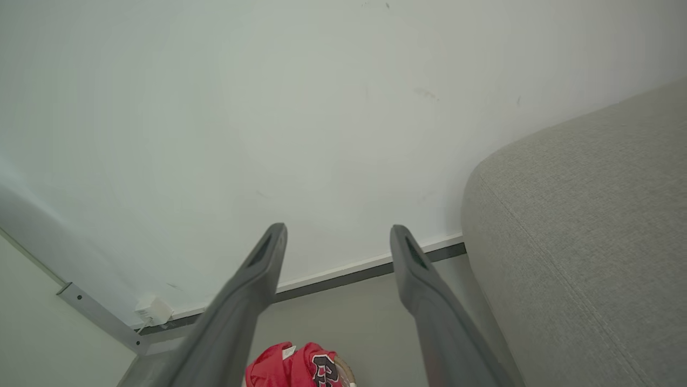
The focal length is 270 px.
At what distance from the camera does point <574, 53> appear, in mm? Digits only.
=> 472
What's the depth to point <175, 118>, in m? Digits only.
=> 0.571
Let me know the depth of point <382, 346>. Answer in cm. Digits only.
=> 57.6
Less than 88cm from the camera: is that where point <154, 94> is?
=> yes
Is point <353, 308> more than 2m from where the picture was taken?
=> no
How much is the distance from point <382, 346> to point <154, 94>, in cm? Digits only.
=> 74.1
